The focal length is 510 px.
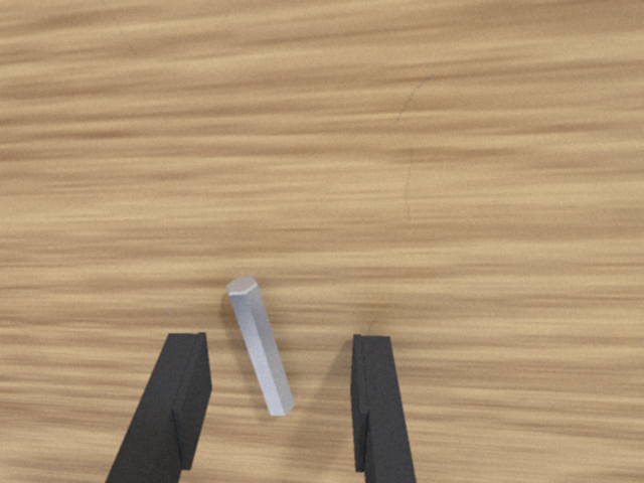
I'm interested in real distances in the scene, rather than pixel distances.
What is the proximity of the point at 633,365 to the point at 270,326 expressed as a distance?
0.297 feet

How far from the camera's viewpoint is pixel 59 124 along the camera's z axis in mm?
116

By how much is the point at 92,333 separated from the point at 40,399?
4.4 cm

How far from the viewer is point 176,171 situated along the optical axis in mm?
118

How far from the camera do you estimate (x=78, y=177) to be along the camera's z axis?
0.123m

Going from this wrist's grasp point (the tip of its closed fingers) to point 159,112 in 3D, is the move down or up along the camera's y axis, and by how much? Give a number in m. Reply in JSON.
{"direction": "up", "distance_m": 0.060}

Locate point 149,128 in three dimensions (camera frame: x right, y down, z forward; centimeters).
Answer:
(-3.8, -2.5, 11.3)

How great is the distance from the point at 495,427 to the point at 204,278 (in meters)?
0.091

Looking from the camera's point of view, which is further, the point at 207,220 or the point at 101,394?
the point at 101,394

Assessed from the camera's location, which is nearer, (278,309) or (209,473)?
(278,309)

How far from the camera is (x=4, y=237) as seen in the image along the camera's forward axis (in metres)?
0.137

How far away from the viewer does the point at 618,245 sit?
109 mm

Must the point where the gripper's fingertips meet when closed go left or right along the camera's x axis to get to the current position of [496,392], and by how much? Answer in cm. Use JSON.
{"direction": "right", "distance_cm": 5.8}

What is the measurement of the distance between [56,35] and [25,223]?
5.3cm

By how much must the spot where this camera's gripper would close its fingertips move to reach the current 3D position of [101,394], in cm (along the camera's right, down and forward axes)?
(-6.1, 1.8, 3.1)

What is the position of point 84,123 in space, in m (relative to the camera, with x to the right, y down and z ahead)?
(-0.054, -0.027, 0.115)

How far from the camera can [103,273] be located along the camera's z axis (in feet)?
0.453

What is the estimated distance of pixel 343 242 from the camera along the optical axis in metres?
0.120

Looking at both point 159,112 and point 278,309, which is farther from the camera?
point 278,309

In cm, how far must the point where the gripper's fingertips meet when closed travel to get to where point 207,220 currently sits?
4.2

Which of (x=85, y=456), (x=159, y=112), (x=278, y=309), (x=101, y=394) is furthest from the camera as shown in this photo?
(x=85, y=456)

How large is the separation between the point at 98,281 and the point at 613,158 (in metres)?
0.128

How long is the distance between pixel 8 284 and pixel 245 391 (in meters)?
0.075

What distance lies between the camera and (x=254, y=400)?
0.509 feet

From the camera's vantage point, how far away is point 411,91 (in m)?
0.099

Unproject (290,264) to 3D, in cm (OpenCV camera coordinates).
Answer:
(-0.8, 0.6, 12.6)

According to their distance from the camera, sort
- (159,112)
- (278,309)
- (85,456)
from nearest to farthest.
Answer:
(159,112) < (278,309) < (85,456)
